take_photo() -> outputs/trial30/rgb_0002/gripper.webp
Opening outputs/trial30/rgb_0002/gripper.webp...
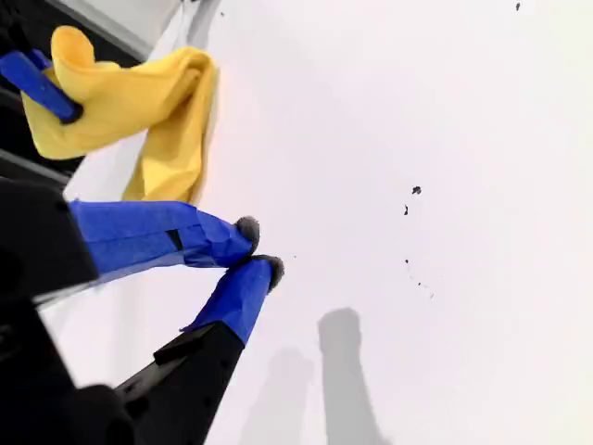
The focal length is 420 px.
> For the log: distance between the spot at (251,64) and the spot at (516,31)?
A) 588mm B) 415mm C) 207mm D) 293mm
C
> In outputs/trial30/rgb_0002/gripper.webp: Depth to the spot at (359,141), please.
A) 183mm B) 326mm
A
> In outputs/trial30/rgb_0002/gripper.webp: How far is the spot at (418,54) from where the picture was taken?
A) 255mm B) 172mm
B
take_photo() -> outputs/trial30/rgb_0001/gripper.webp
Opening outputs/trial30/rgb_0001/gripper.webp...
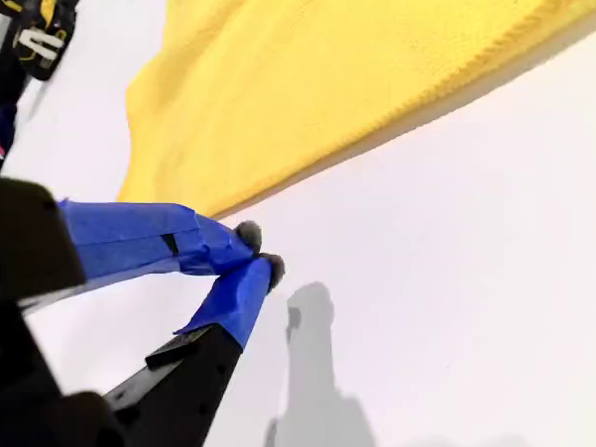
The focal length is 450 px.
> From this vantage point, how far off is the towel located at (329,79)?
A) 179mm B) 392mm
A
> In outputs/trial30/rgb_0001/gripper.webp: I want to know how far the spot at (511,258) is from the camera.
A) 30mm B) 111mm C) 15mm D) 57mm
B
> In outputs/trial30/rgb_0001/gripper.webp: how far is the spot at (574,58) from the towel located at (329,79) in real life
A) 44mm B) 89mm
B
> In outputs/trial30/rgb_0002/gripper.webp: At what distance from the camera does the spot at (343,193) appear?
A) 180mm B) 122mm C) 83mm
A
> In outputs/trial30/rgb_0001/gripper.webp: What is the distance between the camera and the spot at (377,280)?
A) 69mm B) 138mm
B
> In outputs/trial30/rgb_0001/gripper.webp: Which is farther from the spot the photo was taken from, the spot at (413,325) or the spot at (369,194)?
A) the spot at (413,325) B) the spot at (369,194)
B
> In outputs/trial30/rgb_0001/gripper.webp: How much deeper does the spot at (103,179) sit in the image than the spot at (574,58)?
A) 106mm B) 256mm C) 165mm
B
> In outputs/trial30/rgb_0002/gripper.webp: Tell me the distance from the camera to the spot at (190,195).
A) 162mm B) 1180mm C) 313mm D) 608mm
C
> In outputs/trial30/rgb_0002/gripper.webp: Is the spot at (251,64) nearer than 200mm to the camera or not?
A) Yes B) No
B
